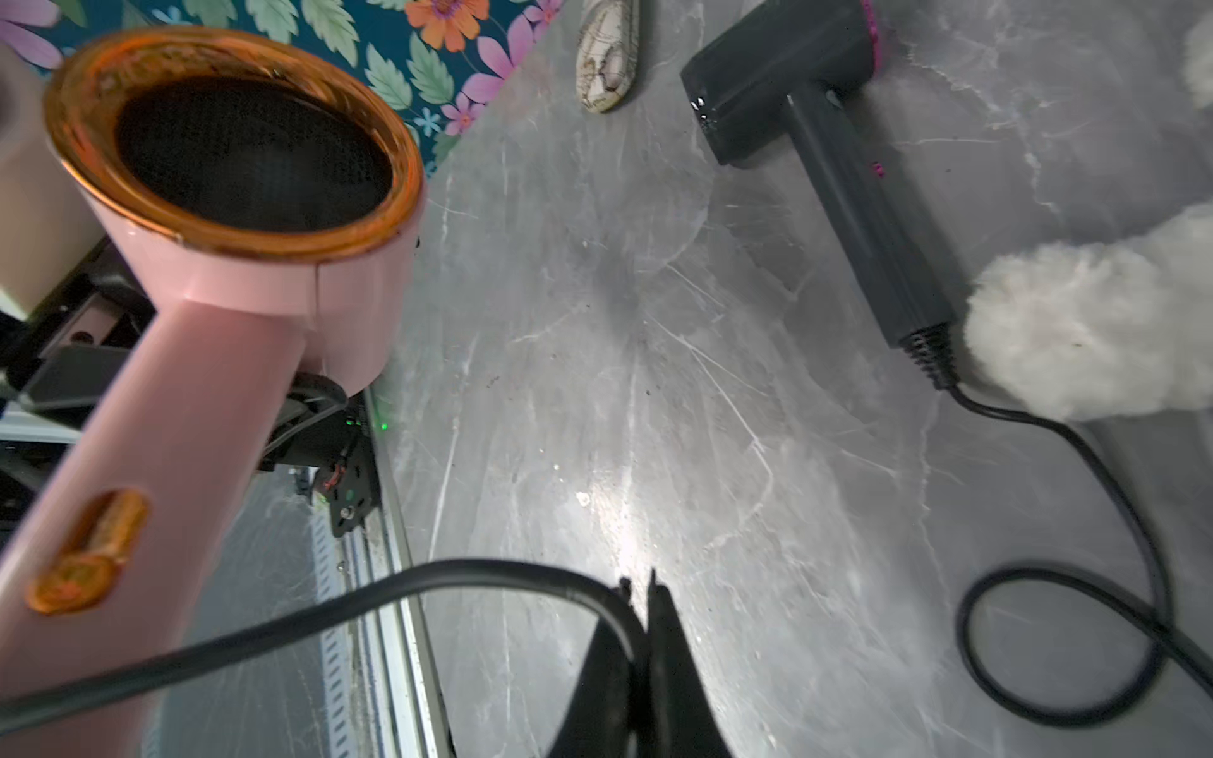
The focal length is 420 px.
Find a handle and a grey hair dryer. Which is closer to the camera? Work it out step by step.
Handle: pixel (899, 285), depth: about 22.9 cm
Grey hair dryer: pixel (772, 77), depth: about 27.4 cm
Compare the depths: 22.9 < 27.4
Closer: handle
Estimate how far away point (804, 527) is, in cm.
24.9
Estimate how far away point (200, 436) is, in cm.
10.9
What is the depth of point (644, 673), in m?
0.071
